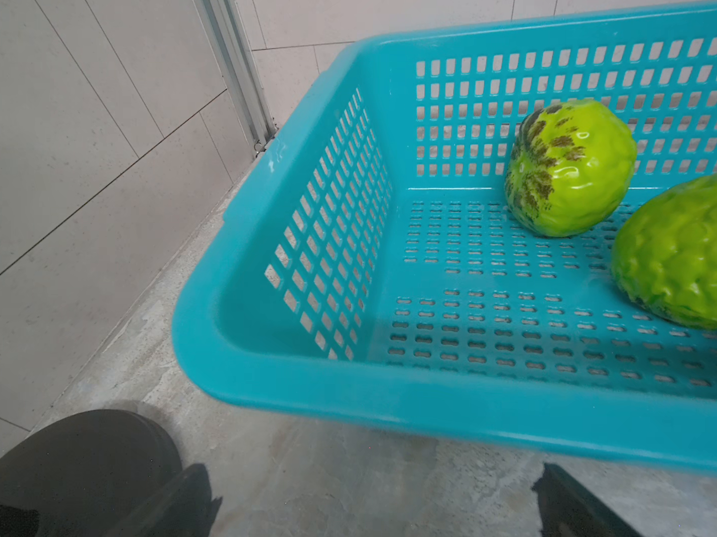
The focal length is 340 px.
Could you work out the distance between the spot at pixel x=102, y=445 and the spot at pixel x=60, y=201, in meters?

0.180m or so.

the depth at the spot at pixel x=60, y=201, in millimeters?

256mm, roughly.

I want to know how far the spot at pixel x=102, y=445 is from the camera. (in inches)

Close to 6.4in.

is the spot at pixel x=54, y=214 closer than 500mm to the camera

yes

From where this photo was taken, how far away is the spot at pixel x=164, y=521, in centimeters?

The depth is 7.3cm.

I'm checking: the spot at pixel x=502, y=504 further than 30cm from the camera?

no

